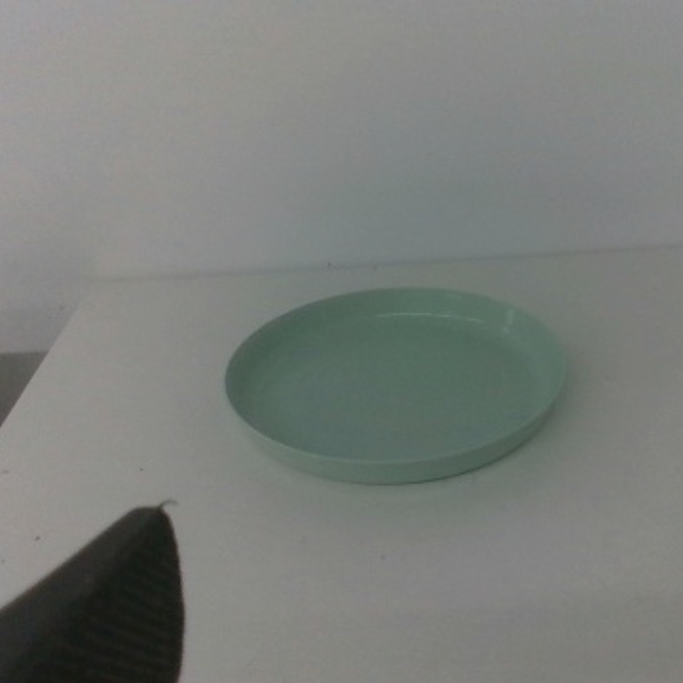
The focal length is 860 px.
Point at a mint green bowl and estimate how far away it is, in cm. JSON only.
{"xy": [395, 382], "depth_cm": 48.3}
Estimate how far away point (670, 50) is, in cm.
57.4
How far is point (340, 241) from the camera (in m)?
0.62
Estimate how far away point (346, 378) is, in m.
0.49
